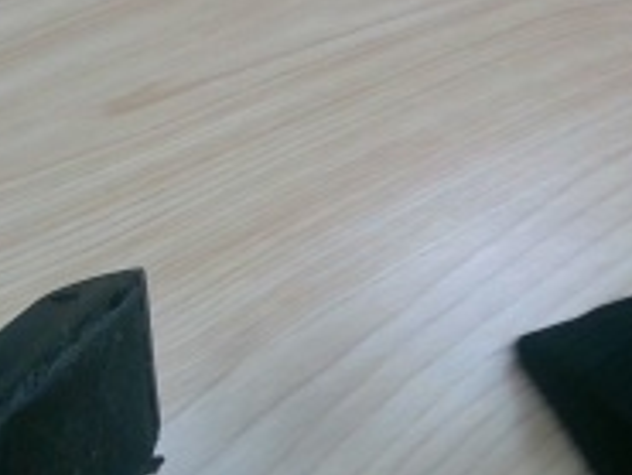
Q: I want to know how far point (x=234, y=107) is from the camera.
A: 0.225 m
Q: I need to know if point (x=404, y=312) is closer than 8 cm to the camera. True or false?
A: false
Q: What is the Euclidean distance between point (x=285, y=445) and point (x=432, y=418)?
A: 0.033 m
